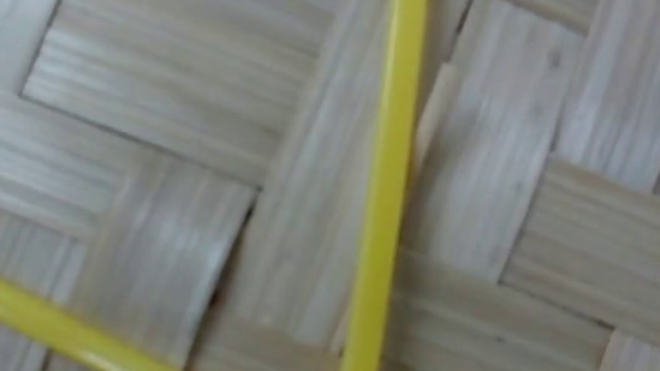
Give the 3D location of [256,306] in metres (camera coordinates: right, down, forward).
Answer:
(-0.008, 0.014, 0.121)

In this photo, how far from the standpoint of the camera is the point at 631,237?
0.124 m

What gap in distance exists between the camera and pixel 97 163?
121mm

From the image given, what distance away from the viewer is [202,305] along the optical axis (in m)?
0.120

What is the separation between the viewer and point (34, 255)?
122 mm

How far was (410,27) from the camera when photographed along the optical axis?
120 millimetres

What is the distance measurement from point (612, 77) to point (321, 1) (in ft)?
0.111

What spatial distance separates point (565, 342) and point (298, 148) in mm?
37

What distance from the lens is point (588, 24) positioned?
125 mm

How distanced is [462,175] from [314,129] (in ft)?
0.057

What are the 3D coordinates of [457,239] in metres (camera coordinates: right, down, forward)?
(0.014, 0.006, 0.122)

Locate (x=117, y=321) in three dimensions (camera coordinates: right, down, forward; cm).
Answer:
(-2.4, 1.5, 12.1)

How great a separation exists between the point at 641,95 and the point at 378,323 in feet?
0.130

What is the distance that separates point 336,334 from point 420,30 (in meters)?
0.035

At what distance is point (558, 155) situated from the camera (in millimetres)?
124

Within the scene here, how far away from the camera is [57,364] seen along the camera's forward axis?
0.399ft

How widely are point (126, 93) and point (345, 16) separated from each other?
2.6 cm

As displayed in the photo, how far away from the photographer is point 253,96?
0.122 m
